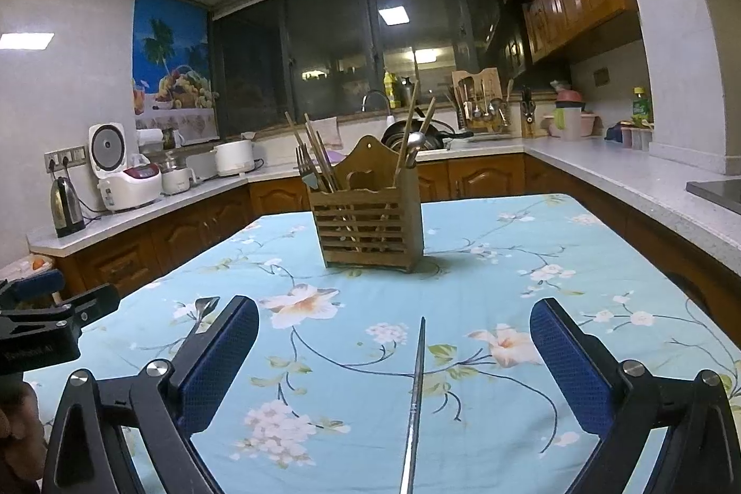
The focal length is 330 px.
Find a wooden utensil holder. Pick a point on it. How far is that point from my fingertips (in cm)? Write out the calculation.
Where the fingertips would meet: pixel (395, 294), depth: about 12.9 cm
Wooden utensil holder: pixel (363, 226), depth: about 44.3 cm
Forward = object depth - fingertip depth = 44.3 - 12.9 = 31.4 cm
Right of the fingertips: about -4.0 cm
Down from the fingertips: about -0.6 cm
Straight-line distance = sqrt(forward^2 + right^2 + down^2) = sqrt(31.4^2 + (-4.0)^2 + (-0.6)^2) = 31.7 cm
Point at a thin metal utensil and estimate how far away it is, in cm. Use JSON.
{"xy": [416, 420], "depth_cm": 18.8}
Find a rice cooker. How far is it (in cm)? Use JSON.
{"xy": [233, 157], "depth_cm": 184.5}
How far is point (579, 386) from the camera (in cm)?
6.9
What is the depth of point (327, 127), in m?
2.046
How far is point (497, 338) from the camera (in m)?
0.263
